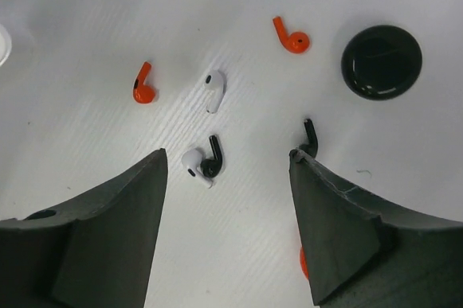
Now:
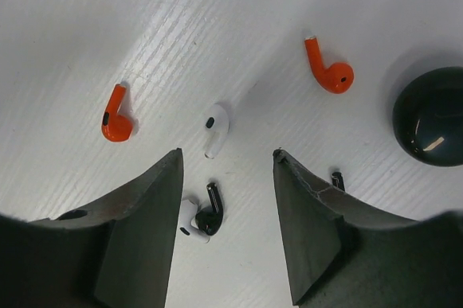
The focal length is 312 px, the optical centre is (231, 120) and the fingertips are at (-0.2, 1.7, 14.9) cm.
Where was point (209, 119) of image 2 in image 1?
[207, 77]
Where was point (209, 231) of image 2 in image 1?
[212, 172]
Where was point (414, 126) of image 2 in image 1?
[352, 66]
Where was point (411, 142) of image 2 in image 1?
[355, 83]
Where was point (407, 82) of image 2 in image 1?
[346, 41]
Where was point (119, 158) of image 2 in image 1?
[145, 117]
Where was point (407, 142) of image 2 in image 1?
[352, 84]
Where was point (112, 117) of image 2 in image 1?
[141, 84]
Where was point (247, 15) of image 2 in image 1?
[232, 7]
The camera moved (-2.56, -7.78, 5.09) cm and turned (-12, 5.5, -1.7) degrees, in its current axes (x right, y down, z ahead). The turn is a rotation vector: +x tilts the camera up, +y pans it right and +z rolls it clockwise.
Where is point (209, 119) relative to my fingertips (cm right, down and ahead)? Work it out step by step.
Same point in image 1: (207, 77)
Lens distortion: small
Corrected for the turn = (207, 77) rotated by (12, -5.5, 1.7) degrees = (177, 5)
Disparity in y = 5 − 119 = -114 px
Pixels from centre = 5 − 120 = -115 px
Depth = (focal length × move down − pixels from centre × move ahead) ÷ disparity = (312 × (-7.78) − (-115) × 5.09) ÷ (-114) = (-2427.36 − (-585.35)) ÷ (-114) = -1842.01 ÷ (-114) = 16.2 cm
Right of the camera = (x − centre x) × depth ÷ focal length = (209 − 231) × 16.2 ÷ 312 = -1.1 cm
Down from the camera = (y − centre y) × depth ÷ focal length = (119 − 120) × 16.2 ÷ 312 = -0.1 cm
Offset = (right, down, depth) − fingertips = (-1.1, -0.1, 16.2) − (-0.2, 1.7, 14.9) = (-0.9, -1.8, 1.3) cm
Between the fingers? no
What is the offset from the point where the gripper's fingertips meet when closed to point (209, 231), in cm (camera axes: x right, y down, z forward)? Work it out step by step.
Same point in image 1: (212, 172)
Lens distortion: small
Corrected for the turn = (212, 172) rotated by (12, -5.5, 1.7) degrees = (181, 105)
Disparity in y = 105 − 231 = -126 px
Pixels from centre = 105 − 120 = -15 px
Depth = (focal length × move down − pixels from centre × move ahead) ÷ disparity = (312 × (-7.78) − (-15) × 5.09) ÷ (-126) = (-2427.36 − (-76.35)) ÷ (-126) = -2351.01 ÷ (-126) = 18.7 cm
Right of the camera = (x − centre x) × depth ÷ focal length = (209 − 231) × 18.7 ÷ 312 = -1.3 cm
Down from the camera = (y − centre y) × depth ÷ focal length = (231 − 120) × 18.7 ÷ 312 = 6.7 cm
Offset = (right, down, depth) − fingertips = (-1.3, 6.7, 18.7) − (-0.2, 1.7, 14.9) = (-1.1, 5.0, 3.8) cm
Between the fingers? no
